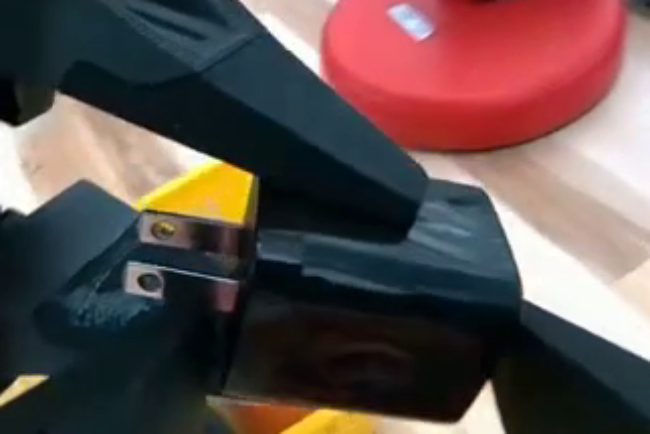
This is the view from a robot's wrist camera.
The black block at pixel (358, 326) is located 2.0 centimeters from the end effector's fingertips.
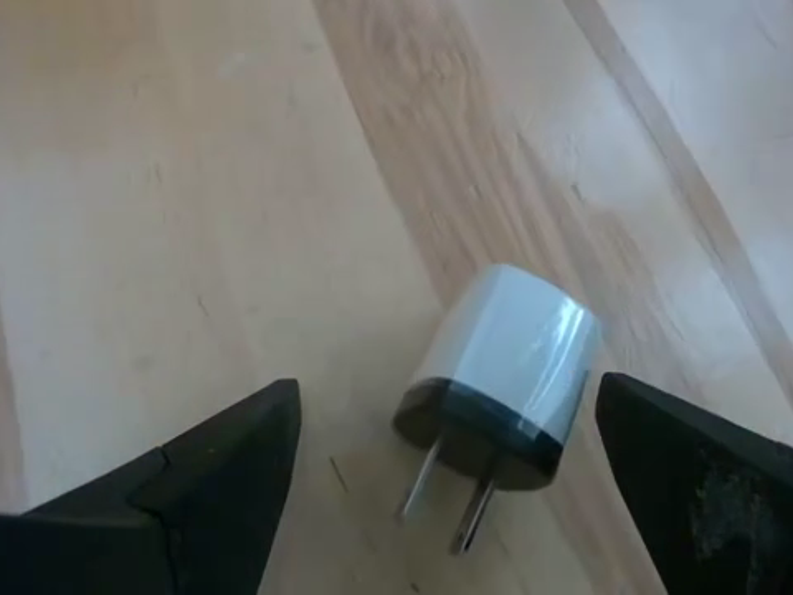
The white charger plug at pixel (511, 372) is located 1.7 centimeters from the end effector's fingertips.
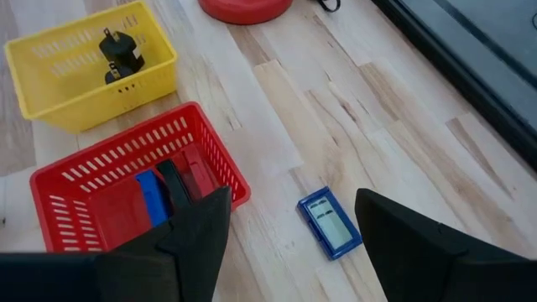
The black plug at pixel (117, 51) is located 30.2 centimeters from the end effector's fingertips.
